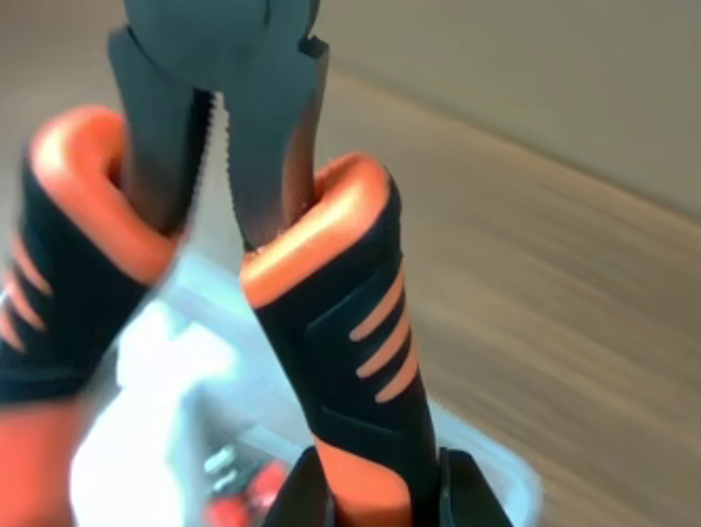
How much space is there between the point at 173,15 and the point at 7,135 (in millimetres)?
593

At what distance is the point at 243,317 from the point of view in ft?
1.644

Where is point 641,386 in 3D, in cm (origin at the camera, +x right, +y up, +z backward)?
(20.1, -8.5, -46.6)

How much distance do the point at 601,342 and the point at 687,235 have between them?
126mm

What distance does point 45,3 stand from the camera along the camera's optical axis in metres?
0.681

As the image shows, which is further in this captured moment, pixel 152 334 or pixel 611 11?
pixel 152 334

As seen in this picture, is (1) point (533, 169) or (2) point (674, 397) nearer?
(2) point (674, 397)

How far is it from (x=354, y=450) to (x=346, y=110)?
0.542 meters

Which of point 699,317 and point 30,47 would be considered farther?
point 30,47

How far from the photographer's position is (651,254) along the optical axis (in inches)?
20.43

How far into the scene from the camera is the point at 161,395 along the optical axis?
1.553 feet

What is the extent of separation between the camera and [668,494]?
429 mm

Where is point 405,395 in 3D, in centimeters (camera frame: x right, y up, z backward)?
(0.7, -1.5, -8.2)

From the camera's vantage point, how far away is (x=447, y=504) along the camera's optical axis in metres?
0.075

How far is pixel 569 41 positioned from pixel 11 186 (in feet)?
1.480

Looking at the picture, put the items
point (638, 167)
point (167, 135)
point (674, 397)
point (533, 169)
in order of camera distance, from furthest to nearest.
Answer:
point (533, 169) > point (638, 167) > point (674, 397) > point (167, 135)

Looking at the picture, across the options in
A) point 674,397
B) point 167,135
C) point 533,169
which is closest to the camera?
point 167,135

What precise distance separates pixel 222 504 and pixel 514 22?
38.2 centimetres

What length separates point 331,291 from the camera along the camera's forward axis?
0.249 feet

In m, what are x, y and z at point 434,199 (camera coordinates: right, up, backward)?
(0.069, 0.052, -0.550)

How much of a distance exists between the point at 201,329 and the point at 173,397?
0.051 metres

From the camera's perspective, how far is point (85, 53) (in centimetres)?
64.3

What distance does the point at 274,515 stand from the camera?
0.241ft
